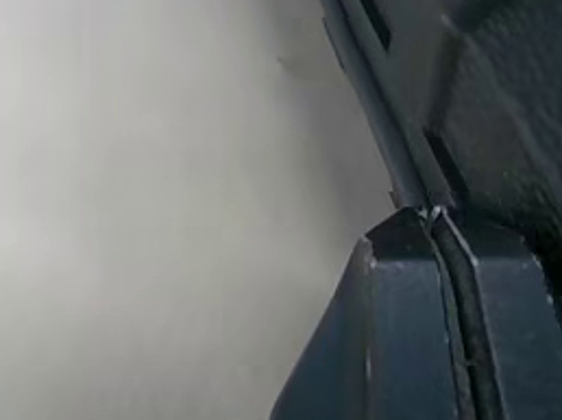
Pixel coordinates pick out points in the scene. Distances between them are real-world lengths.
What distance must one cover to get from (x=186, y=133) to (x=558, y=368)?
0.348ft

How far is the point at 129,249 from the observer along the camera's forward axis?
0.482 feet

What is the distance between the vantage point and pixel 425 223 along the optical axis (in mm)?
83

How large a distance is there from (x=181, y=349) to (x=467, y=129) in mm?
62

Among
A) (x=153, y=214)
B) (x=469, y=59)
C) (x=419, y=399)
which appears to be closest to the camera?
(x=419, y=399)

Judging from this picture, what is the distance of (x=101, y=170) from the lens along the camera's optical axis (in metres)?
0.156

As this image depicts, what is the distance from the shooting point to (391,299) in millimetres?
70

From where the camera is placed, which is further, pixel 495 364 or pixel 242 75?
pixel 242 75

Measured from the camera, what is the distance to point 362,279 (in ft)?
0.240

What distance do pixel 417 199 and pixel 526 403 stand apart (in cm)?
4.9

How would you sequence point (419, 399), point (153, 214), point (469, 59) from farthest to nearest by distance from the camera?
point (153, 214)
point (469, 59)
point (419, 399)

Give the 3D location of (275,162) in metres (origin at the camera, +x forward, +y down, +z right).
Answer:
(0.157, -0.009, -0.001)

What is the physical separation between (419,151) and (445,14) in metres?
0.019

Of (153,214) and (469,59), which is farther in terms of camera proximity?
(153,214)

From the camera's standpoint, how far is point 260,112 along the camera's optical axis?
0.535 ft

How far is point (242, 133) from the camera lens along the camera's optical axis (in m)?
0.160

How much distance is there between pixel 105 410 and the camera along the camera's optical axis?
0.130 metres

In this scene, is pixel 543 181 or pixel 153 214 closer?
pixel 543 181

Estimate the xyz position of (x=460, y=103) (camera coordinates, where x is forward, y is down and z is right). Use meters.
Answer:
(0.094, -0.012, 0.020)

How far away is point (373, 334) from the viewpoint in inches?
2.64

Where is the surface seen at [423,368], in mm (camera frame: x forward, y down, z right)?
(65, 12, 11)

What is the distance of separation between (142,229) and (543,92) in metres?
0.083
